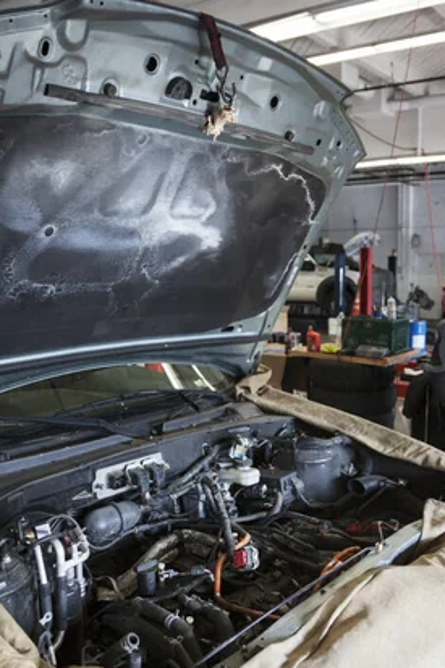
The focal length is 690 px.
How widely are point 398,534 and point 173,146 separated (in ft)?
4.13

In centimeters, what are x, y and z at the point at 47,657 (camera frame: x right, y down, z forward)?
(-39, 73, 154)

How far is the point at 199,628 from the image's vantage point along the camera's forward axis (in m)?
1.72

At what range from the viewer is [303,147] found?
225 centimetres

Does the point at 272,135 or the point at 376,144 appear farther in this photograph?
the point at 376,144

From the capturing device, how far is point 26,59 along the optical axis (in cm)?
157

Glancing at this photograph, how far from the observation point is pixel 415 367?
21.6 ft

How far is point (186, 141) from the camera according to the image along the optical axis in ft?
6.59

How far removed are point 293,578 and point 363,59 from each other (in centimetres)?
767

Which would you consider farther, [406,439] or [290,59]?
[406,439]

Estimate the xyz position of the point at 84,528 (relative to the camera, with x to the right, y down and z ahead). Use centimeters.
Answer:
(-37, 52, 184)

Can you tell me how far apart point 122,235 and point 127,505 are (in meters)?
0.81

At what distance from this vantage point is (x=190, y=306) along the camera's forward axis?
8.29 feet

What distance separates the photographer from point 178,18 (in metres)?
1.72

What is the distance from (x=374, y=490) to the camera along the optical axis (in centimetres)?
243

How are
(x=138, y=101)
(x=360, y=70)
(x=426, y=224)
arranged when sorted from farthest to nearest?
(x=426, y=224) → (x=360, y=70) → (x=138, y=101)

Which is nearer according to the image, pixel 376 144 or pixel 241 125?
pixel 241 125

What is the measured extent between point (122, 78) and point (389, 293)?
10709mm

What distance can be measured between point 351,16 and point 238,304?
295 centimetres

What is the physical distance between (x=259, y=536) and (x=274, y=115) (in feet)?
4.25

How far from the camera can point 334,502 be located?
2.46m

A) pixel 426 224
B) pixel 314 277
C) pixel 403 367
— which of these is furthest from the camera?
pixel 426 224

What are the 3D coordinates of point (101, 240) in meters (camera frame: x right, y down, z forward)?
(-0.36, -0.28, 2.09)
